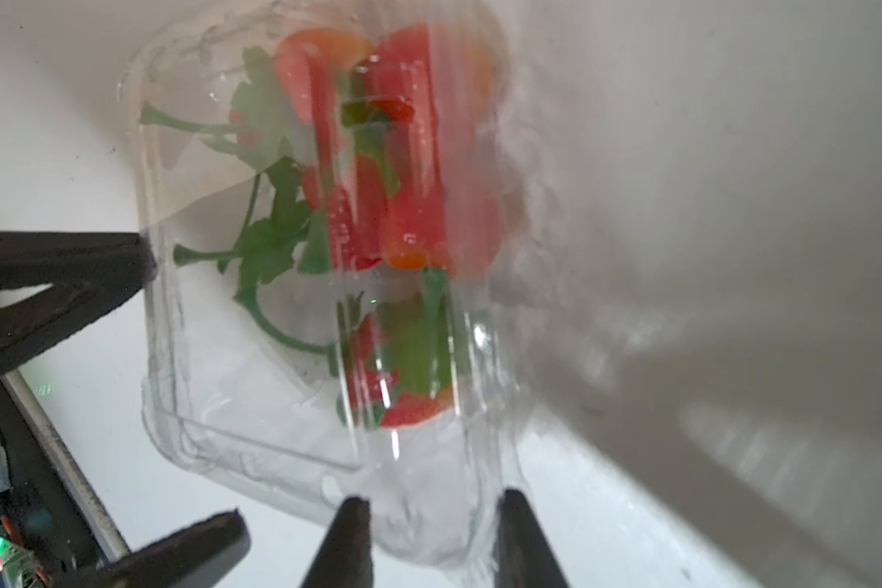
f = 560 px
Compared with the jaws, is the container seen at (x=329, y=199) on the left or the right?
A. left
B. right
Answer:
A
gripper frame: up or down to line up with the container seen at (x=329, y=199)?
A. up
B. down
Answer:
A
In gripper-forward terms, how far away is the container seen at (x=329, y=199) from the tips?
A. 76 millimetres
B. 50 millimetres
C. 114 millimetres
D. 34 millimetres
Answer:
B
